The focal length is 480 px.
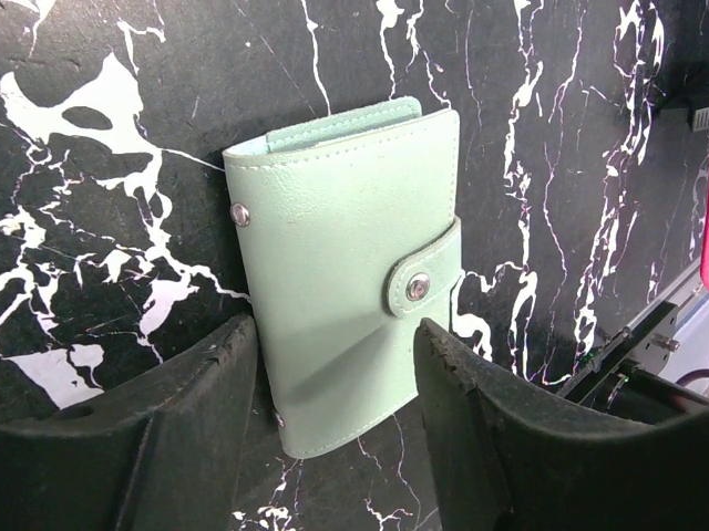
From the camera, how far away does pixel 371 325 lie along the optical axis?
15.5cm

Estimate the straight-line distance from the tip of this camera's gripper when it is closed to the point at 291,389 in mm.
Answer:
24

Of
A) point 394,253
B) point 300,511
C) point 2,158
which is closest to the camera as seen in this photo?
point 2,158

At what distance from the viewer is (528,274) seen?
0.25 metres

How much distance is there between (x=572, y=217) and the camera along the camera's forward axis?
257 mm

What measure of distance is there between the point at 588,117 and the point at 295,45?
0.557 feet

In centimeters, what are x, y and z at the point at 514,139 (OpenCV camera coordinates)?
(6.8, -5.4, 20.7)

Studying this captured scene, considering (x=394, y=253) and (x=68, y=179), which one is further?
(x=394, y=253)

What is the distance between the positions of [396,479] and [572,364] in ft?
0.51

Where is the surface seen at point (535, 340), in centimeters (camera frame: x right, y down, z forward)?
(10.3, 4.3, 27.4)

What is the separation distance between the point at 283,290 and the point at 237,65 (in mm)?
61

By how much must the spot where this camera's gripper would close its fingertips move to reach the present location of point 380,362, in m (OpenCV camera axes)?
(0.016, 0.014, 0.014)

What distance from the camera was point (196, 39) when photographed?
0.380 ft

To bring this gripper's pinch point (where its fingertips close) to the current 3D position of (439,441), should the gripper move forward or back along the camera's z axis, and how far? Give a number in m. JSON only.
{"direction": "back", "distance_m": 0.036}

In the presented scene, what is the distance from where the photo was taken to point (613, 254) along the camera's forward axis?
12.04 inches

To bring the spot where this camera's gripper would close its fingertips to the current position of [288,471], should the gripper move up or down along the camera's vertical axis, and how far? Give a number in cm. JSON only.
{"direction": "down", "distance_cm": 6.0}

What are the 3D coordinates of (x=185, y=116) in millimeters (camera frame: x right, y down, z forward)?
(-43, -38, 120)

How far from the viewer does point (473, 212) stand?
204 mm

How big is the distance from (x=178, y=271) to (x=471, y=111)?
12.4 centimetres

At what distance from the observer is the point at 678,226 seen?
1.188 ft

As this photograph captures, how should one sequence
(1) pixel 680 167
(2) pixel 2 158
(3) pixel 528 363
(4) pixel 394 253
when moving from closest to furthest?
1. (2) pixel 2 158
2. (4) pixel 394 253
3. (3) pixel 528 363
4. (1) pixel 680 167

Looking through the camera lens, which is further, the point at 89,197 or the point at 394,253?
the point at 394,253

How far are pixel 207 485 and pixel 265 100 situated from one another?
97 millimetres

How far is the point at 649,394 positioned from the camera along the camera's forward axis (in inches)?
13.12

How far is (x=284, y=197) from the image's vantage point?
0.12m

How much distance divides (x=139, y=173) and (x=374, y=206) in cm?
6.3

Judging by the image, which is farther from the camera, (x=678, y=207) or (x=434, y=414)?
(x=678, y=207)
